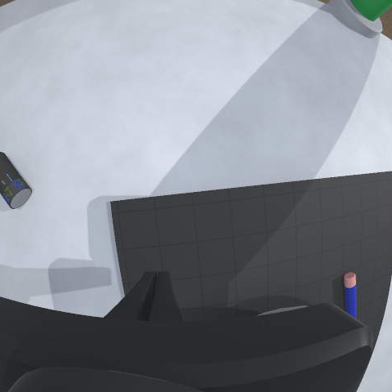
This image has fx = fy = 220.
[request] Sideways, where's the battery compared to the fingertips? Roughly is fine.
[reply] left: 130 mm
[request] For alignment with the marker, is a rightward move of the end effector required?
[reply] yes
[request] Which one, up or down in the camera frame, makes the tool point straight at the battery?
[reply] up
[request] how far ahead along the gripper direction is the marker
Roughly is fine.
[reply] 17 mm
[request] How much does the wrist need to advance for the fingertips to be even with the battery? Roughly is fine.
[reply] 6 mm
